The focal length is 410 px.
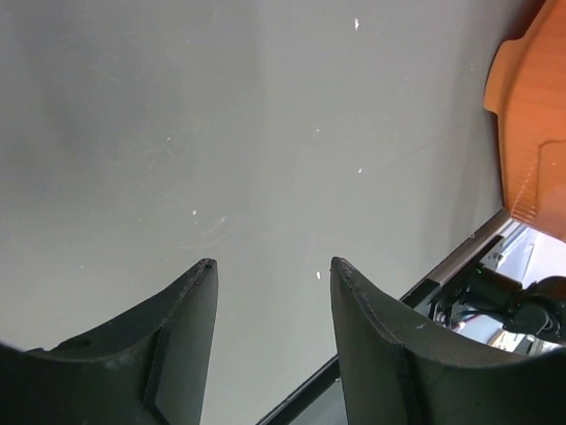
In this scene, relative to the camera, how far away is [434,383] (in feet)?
0.17

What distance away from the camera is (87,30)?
6.07 inches

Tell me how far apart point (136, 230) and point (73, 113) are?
0.06 metres

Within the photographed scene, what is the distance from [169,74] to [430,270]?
42.1cm

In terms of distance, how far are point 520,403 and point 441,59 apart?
13.88 inches

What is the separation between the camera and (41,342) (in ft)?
0.61

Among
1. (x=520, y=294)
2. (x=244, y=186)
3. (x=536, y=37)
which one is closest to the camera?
(x=244, y=186)

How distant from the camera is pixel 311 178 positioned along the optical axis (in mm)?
280

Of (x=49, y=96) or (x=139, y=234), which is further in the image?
(x=139, y=234)

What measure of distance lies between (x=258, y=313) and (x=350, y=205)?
0.11 metres

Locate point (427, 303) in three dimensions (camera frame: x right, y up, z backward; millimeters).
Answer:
(183, -116, -519)

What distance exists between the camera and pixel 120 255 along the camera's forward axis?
0.656 ft

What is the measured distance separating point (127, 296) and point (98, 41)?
0.410 feet

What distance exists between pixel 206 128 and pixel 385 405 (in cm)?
16.5

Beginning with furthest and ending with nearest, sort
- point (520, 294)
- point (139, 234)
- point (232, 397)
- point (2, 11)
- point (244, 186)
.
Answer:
1. point (520, 294)
2. point (232, 397)
3. point (244, 186)
4. point (139, 234)
5. point (2, 11)

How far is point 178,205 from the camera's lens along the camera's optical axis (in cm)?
21.3

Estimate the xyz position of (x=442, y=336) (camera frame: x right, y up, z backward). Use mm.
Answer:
(31, -24, -79)

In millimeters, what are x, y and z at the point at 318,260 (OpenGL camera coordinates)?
(28, -38, -323)

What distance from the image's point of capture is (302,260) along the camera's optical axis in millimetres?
309

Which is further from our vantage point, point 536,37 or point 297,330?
point 536,37

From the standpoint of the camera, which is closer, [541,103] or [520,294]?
[541,103]

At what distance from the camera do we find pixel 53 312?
0.19m

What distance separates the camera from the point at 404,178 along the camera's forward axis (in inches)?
14.61
